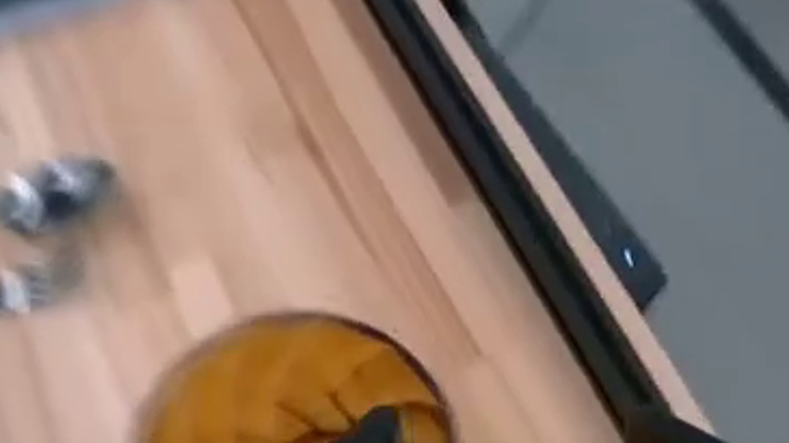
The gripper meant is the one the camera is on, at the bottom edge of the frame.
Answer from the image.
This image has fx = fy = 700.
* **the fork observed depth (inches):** 13
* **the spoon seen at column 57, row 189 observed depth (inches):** 13
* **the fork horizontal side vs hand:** left
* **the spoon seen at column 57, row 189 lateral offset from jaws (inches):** left: 8
